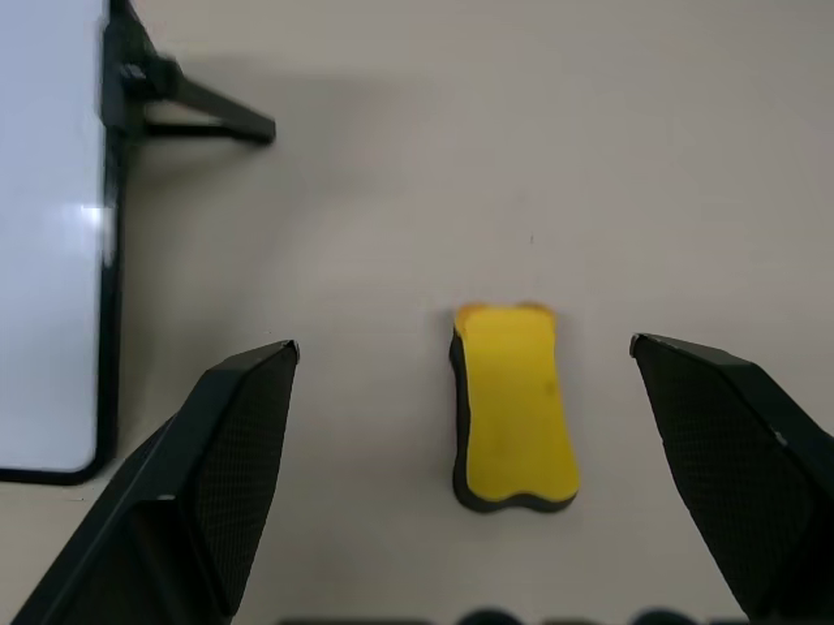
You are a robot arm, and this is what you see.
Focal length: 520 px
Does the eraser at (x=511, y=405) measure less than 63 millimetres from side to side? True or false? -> true
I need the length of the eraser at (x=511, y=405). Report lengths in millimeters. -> about 71 millimetres
